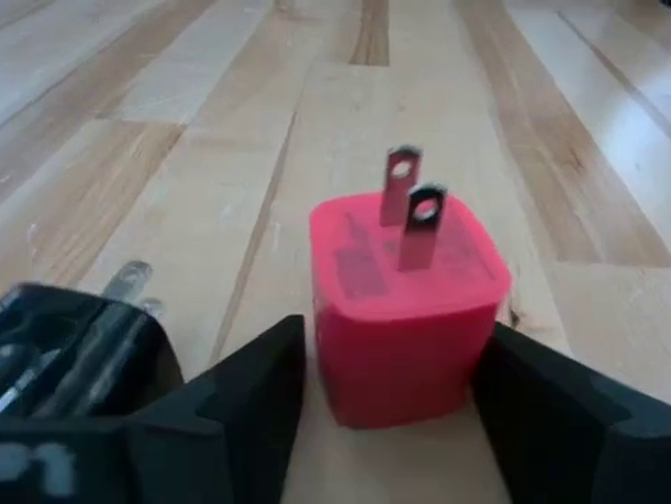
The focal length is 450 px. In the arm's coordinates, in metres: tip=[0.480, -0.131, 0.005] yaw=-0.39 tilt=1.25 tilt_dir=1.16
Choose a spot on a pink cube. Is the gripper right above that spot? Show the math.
Pink cube: at (404, 308)
Spot straight below the gripper: (389, 335)
Gap right in the image: about -0.002 m
Gap up in the image: about -0.021 m, after correcting for the viewing angle (in raw pixels, the point is above the landing spot)
Image right, in the arm's axes = (cos(yaw), sin(yaw)) = (cos(-0.39), sin(-0.39)) = (0.925, -0.380)
Image up, in the arm's axes = (-sin(yaw), cos(yaw)) = (0.380, 0.925)
Move = gap right * image right + gap up * image up = -0.002 * (0.925, -0.380) + (-0.021) * (0.380, 0.925) = (-0.010, -0.019) m
New position = tip + move = (0.480, -0.131) + (-0.010, -0.019) = (0.470, -0.150) m
Distance to move = sqrt((-0.010)^2 + (-0.019)^2) = 0.021 m
Lined up (within 0.02 m)? 0.021 >= 0.02, so no
